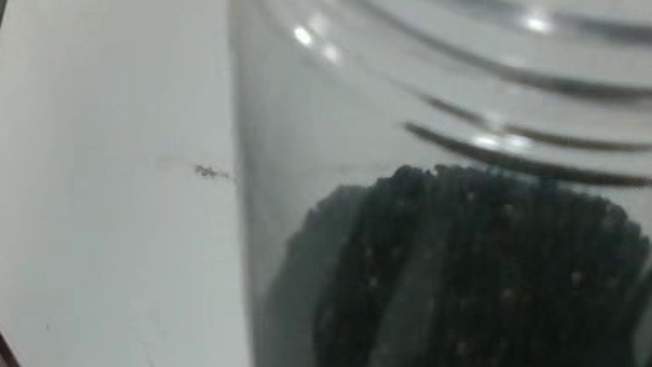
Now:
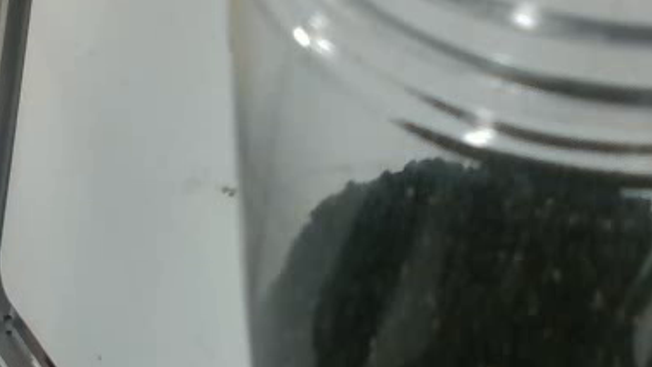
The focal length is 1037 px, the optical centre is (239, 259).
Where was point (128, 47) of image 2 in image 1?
[114, 16]
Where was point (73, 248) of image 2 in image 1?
[32, 215]
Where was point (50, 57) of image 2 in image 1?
[31, 18]
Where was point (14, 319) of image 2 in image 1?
out of view
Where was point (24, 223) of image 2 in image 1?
out of view
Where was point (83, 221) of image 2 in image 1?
[46, 188]
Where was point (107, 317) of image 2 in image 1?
[61, 288]
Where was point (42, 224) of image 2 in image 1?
[2, 187]
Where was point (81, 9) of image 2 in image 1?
out of view
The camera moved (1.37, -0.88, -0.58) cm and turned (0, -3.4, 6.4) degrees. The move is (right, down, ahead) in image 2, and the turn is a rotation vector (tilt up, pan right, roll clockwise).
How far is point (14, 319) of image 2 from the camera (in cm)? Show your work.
In image 1: out of view, so can't triangulate
Depth by eye: about 96.9 cm
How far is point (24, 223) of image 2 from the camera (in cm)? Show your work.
In image 1: out of view, so can't triangulate
Depth by eye: about 74.2 cm
